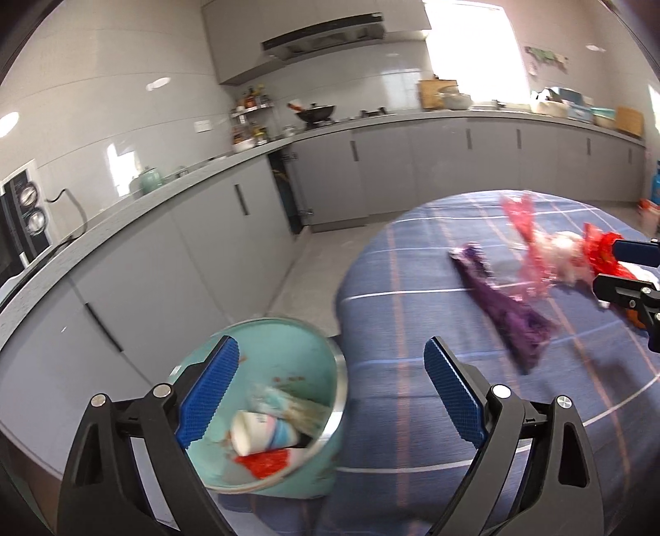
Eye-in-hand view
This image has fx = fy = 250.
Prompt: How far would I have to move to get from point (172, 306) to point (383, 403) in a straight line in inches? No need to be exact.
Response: 27 inches.

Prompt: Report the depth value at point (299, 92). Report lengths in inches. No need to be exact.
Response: 73 inches.

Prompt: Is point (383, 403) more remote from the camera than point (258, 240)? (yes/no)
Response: No.

